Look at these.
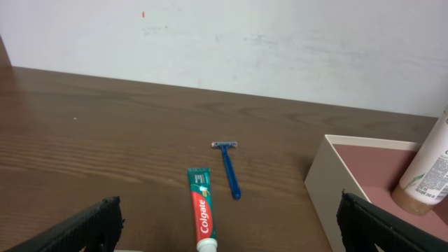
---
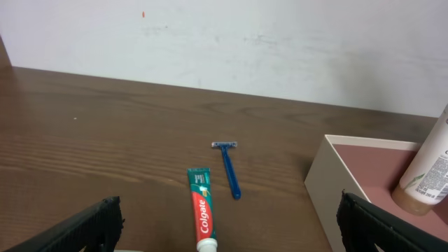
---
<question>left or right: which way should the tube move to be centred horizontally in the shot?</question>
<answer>left</answer>
